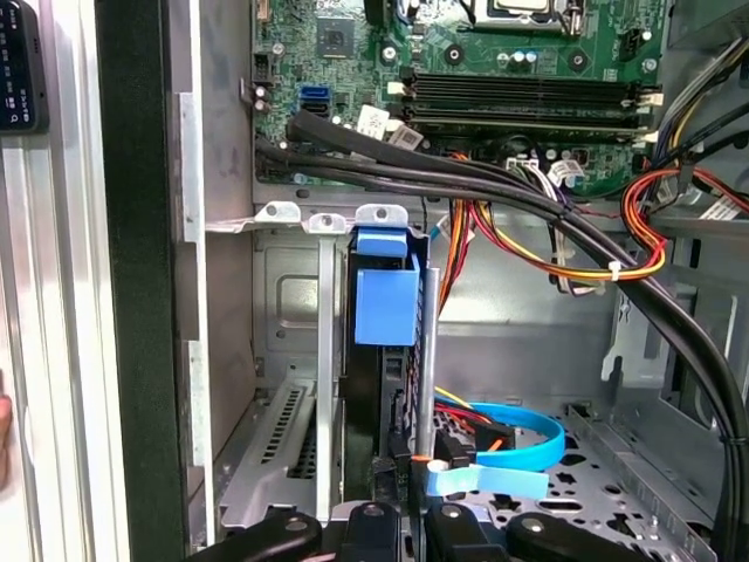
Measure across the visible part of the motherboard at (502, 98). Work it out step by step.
Physical size ≈ 23.5 cm
Edges: (255, 98), (661, 98)
Size in pixels = 661 - 255 = 406 px
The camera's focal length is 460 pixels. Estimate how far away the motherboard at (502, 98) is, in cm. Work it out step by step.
Depth = focal length · physical size / size in pixels = 460 · 23.5 / 406 = 26.6 cm
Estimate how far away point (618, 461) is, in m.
0.25
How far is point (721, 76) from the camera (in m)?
0.26
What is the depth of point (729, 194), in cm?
24.7
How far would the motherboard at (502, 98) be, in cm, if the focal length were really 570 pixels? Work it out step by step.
Depth = focal length · physical size / size in pixels = 570 · 23.5 / 406 = 33.0 cm
